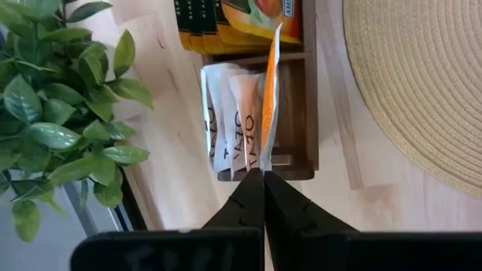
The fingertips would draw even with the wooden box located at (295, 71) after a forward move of 0.113 meters.
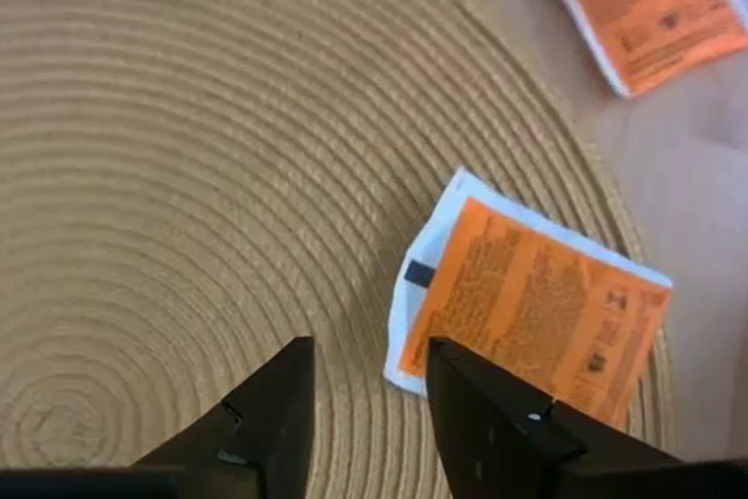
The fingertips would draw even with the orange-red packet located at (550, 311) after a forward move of 0.044 meters.
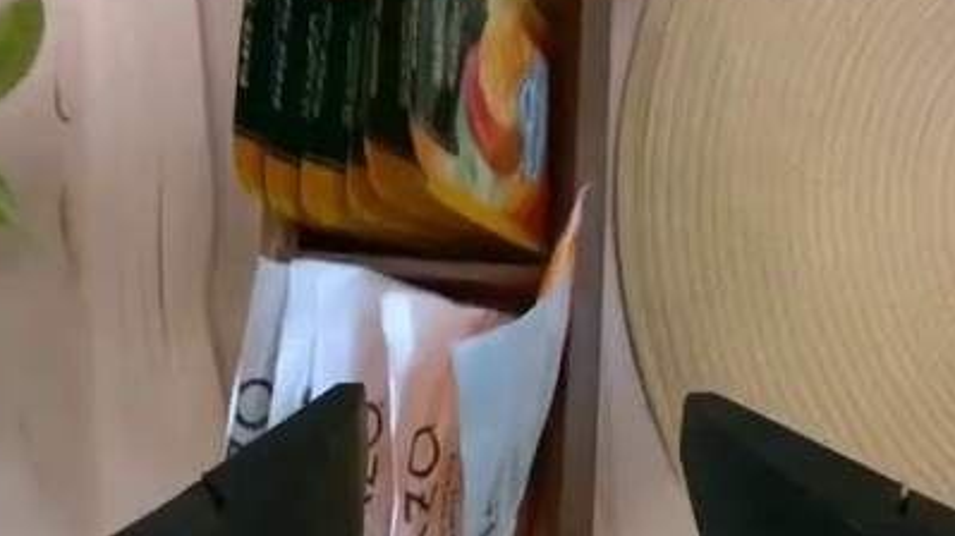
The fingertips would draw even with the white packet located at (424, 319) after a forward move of 0.043 meters.
